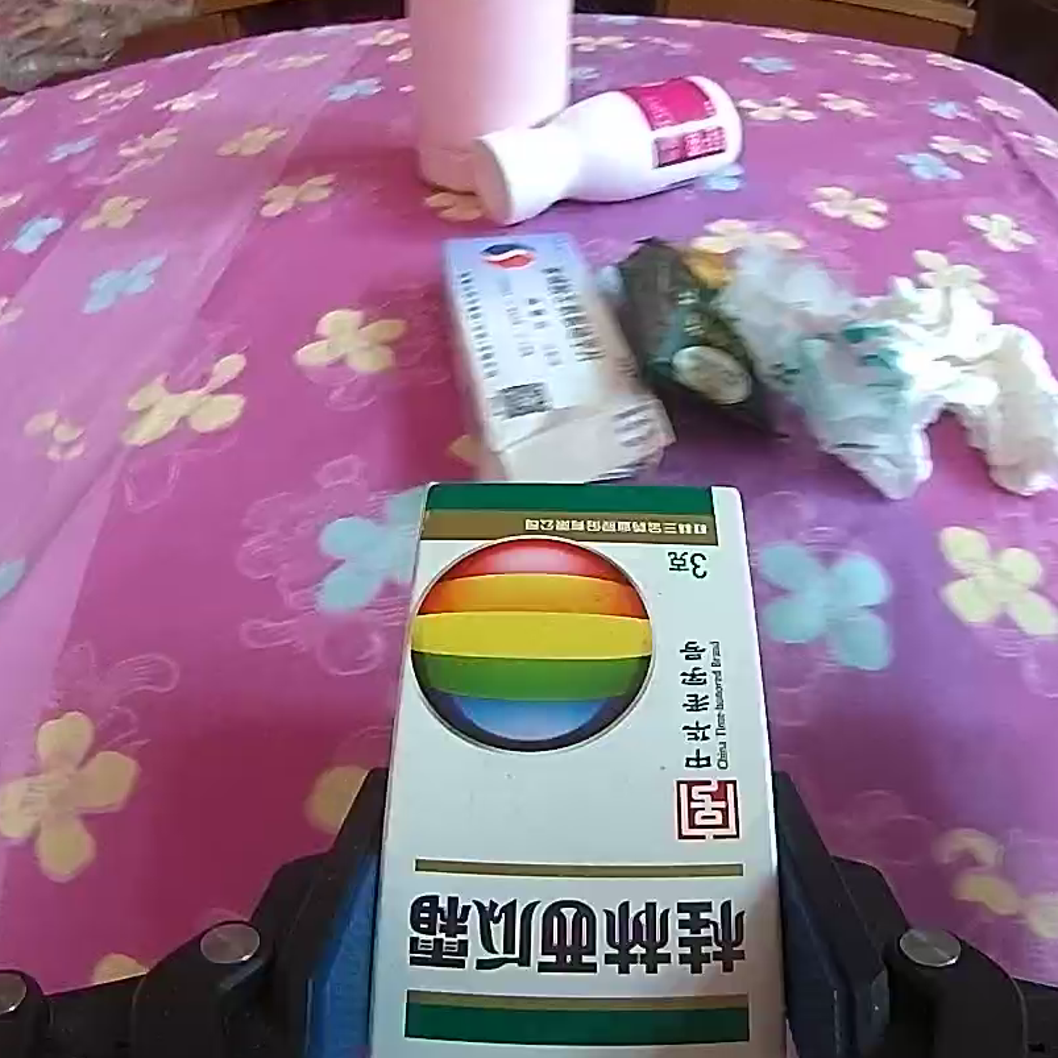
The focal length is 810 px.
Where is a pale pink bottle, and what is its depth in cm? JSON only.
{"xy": [492, 3], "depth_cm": 25.0}
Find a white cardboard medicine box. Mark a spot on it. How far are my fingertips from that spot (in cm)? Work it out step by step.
Where the fingertips would meet: pixel (577, 810), depth ≈ 13.1 cm
White cardboard medicine box: pixel (577, 833), depth ≈ 9.7 cm
Forward = object depth - fingertip depth = 9.7 - 13.1 = -3.4 cm
Right of the fingertips ≈ 0.0 cm
Down from the fingertips ≈ -0.6 cm
Straight-line distance = √(forward² + right² + down²) = √((-3.4)² + 0.0² + (-0.6)²) = 3.5 cm
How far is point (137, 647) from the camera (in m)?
0.181
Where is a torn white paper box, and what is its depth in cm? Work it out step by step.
Location: (557, 359)
Edge pixels: (466, 376), (623, 340)
Apparent size = √((623 - 466)² + (376 - 340)²) = 161 px
Actual size ≈ 4.5 cm
Distance = focal length · actual size / apparent size = 810 · 4.5 / 161 = 22.6 cm
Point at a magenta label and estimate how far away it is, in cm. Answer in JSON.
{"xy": [681, 108], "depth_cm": 28.8}
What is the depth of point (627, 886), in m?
0.094
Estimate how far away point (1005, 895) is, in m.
0.149
